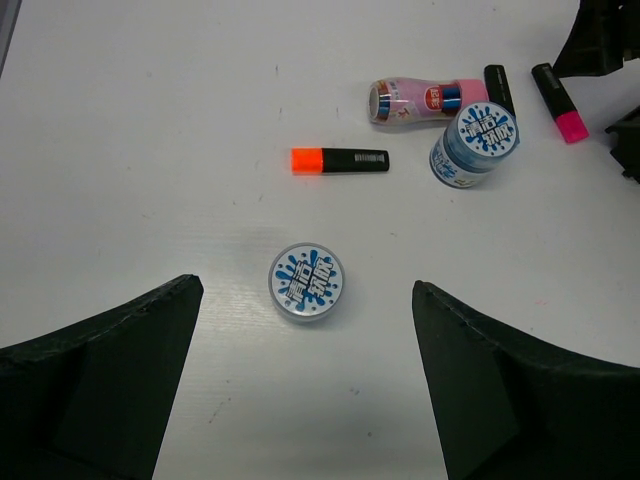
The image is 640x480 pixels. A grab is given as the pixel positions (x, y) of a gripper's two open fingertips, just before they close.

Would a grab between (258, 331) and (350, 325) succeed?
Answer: No

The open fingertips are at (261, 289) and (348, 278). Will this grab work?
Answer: Yes

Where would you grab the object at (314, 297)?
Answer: [[259, 271], [349, 300]]

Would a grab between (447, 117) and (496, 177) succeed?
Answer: Yes

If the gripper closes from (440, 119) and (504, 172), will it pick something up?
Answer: Yes

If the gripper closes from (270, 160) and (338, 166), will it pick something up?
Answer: No

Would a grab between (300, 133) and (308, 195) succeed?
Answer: Yes

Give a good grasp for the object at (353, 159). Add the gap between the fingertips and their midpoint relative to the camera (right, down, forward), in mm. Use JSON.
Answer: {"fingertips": [[338, 144], [341, 183]], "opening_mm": 46, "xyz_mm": [21, -86, 421]}

